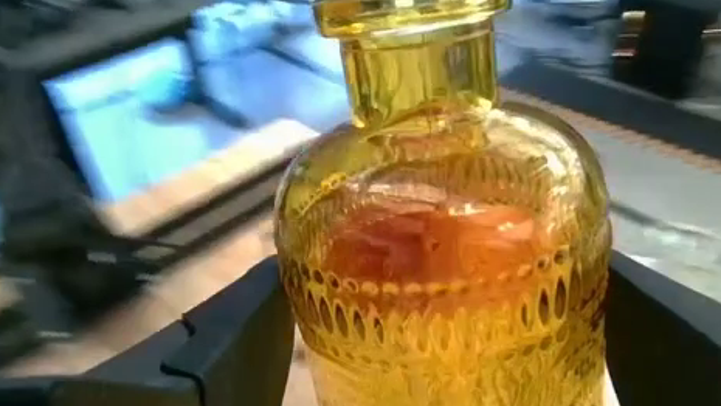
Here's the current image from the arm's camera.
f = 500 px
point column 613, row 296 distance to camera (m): 0.09
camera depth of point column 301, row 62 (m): 3.07
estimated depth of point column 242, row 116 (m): 2.57
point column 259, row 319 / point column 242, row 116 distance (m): 2.59
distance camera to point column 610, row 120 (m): 2.43
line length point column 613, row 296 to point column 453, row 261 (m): 0.04
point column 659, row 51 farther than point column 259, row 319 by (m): 2.43
